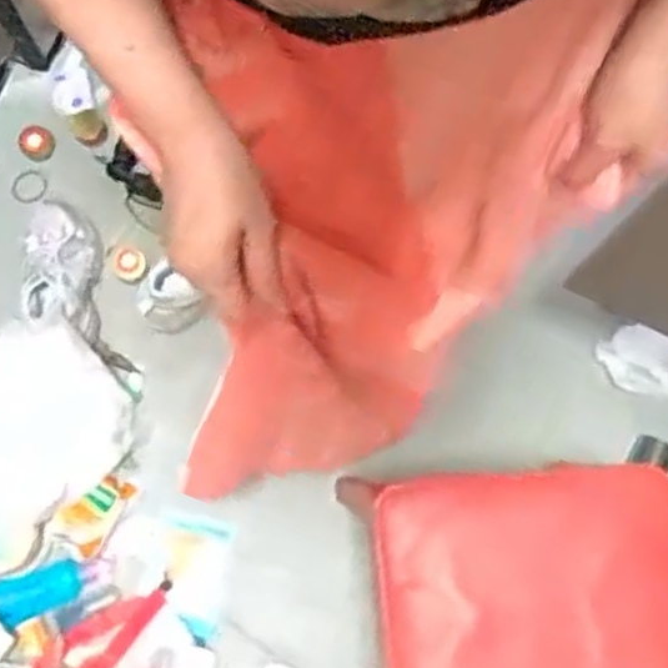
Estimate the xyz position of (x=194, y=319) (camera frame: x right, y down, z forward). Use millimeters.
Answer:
(-203, -23, 1304)

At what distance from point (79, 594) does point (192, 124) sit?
0.891 metres

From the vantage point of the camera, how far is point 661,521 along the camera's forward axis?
0.844 meters

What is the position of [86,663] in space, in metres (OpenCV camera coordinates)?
(-0.317, 0.416, 1.188)

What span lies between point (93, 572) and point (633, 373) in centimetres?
78.6

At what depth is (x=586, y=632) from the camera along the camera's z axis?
835mm

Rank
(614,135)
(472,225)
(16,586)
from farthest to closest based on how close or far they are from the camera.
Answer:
(16,586), (472,225), (614,135)

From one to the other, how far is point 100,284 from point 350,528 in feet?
1.639

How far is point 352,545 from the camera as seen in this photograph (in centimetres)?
129.1

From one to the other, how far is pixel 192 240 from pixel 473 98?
0.715ft

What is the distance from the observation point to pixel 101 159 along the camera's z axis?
4.420ft

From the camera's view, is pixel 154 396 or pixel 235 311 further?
pixel 154 396

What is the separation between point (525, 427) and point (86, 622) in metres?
0.646

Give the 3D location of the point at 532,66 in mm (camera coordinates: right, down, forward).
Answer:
(128, -172, 571)

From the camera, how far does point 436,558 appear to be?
856 millimetres

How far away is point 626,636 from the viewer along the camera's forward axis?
2.720ft

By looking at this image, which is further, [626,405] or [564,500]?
[626,405]

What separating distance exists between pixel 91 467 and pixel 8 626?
0.730 ft

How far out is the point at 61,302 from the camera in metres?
1.252

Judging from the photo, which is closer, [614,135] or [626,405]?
[614,135]

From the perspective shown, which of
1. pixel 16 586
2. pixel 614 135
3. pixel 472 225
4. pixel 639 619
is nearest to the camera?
pixel 614 135

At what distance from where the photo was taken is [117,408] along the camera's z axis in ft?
4.097

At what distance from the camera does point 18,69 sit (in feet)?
4.426
